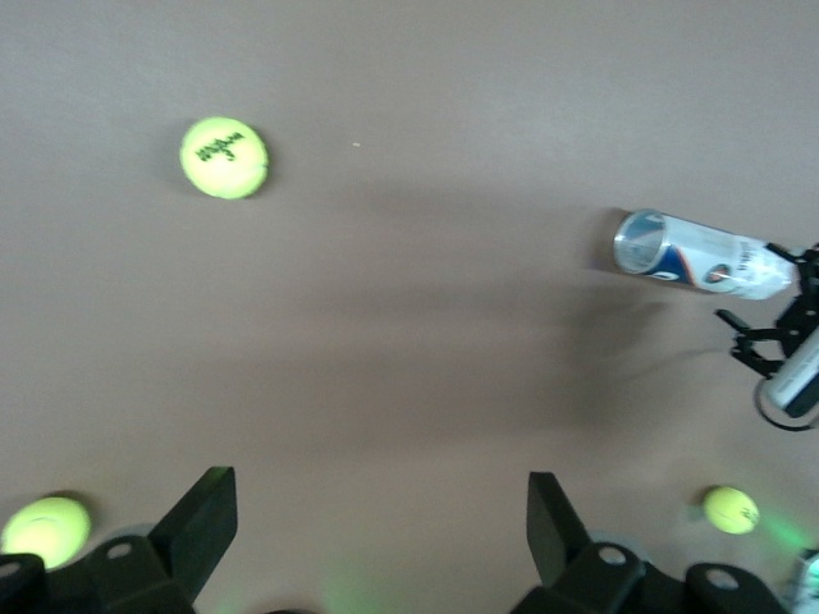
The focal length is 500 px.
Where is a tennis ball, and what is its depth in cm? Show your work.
Pixel: (223, 156)
Opposite edges: (216, 196), (232, 119)
Size in pixels = sqrt((232 - 216)^2 + (196 - 119)^2) = 79 px
Physical size: about 6.6 cm
Distance = focal length * physical size / size in pixels = 500 * 6.6 / 79 = 41.8 cm
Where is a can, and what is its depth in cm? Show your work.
Pixel: (658, 246)
Opposite edges: (698, 286), (712, 227)
Size in pixels = sqrt((712 - 698)^2 + (286 - 227)^2) = 61 px
Physical size: about 7.0 cm
Distance = focal length * physical size / size in pixels = 500 * 7.0 / 61 = 57.4 cm
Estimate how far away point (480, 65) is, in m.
0.50
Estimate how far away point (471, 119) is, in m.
0.51
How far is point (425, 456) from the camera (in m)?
0.62
